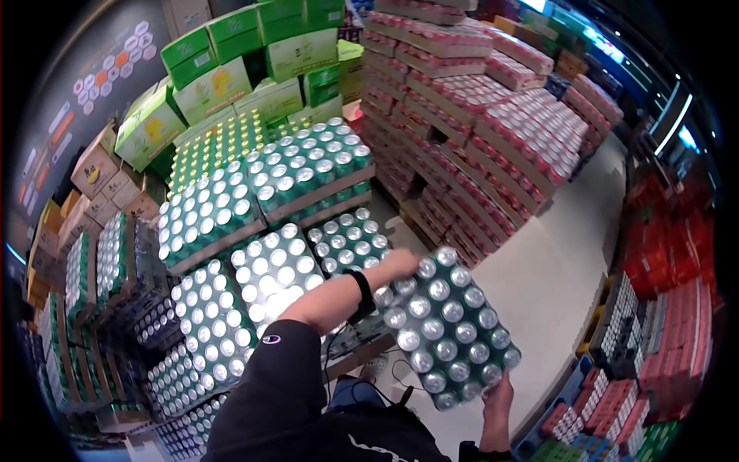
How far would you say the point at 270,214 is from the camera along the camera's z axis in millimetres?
689

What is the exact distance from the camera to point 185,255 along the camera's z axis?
595 millimetres

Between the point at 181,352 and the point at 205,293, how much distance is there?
48.1 centimetres

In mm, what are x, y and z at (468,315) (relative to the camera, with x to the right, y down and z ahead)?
(245, 188, 547)

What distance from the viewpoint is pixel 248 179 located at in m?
0.701

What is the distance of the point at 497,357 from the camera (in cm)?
48.9

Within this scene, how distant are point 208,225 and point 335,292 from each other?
0.506m

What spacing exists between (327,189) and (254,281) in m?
0.377

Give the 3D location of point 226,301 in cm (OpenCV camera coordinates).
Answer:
(-44.9, 18.7, 62.0)

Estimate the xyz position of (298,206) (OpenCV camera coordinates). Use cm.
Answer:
(-23.7, -11.3, 74.2)

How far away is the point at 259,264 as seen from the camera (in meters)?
0.679

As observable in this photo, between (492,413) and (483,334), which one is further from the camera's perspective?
(483,334)

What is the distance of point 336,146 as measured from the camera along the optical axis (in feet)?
2.472

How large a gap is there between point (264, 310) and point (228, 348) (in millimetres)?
170

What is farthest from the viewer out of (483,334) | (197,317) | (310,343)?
(197,317)

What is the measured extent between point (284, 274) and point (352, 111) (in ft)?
4.078

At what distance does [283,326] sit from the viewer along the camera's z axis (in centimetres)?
30.4

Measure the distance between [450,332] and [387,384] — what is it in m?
0.918

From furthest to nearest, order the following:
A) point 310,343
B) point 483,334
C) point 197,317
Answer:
point 197,317, point 483,334, point 310,343

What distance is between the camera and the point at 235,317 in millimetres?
606

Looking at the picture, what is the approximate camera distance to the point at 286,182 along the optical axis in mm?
659

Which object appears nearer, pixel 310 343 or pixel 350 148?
pixel 310 343

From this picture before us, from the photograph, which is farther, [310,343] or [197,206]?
[197,206]
